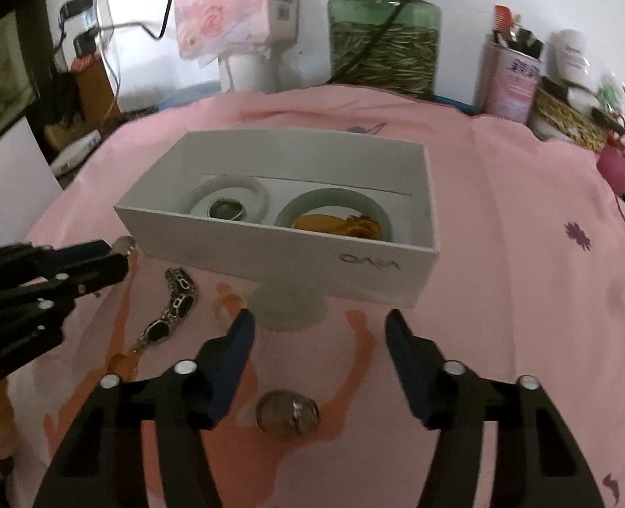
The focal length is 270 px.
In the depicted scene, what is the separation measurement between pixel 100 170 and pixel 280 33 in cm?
27.5

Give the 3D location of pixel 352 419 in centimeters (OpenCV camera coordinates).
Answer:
(1.7, 7.3, 10.3)

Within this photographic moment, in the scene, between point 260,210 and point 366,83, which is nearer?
point 260,210

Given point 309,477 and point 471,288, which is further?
point 471,288

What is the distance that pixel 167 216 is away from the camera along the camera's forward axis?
125 mm

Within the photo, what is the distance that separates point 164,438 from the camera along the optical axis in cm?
4.4

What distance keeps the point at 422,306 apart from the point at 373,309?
0.090ft

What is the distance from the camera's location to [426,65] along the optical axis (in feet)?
0.659

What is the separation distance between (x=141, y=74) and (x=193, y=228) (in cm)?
51.9

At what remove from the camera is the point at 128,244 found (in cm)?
14.6

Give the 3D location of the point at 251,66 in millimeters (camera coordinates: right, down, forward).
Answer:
(-72, -217, 254)

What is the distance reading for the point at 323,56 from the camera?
294 millimetres

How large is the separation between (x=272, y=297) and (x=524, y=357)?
14.5 centimetres

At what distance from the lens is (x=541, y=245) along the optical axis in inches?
5.82

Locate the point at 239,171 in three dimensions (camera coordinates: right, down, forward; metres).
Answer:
(-0.060, -0.067, 0.210)

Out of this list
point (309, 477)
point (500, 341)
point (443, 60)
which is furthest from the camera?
point (443, 60)

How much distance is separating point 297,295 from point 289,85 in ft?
1.104

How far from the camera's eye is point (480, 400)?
0.179 ft

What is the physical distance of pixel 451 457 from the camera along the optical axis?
4.0 centimetres

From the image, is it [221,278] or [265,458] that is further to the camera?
[221,278]

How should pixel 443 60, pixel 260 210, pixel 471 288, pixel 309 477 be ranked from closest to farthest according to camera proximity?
pixel 309 477
pixel 471 288
pixel 260 210
pixel 443 60

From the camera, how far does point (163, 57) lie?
341 millimetres

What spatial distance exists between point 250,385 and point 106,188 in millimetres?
273
